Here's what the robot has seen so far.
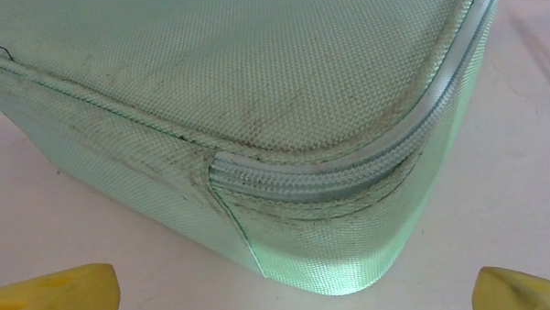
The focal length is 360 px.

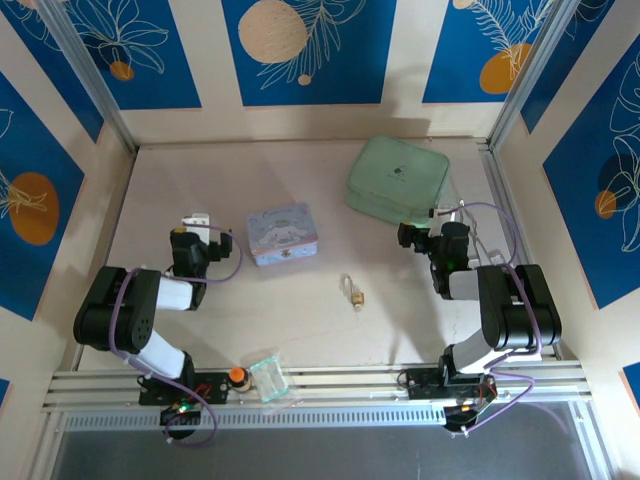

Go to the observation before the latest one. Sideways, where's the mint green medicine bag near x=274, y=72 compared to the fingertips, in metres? 0.007 m to the left
